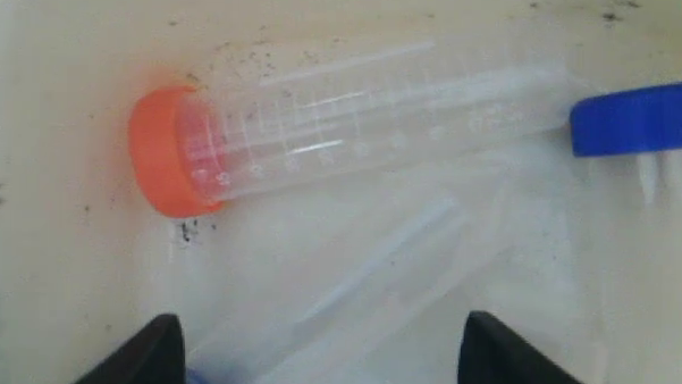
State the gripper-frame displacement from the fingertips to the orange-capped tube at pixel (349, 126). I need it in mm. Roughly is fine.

8 to the right; 39 up; 46 forward

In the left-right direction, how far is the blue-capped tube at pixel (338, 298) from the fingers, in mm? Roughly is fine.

5 to the right

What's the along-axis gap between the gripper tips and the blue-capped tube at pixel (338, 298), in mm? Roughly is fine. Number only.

40

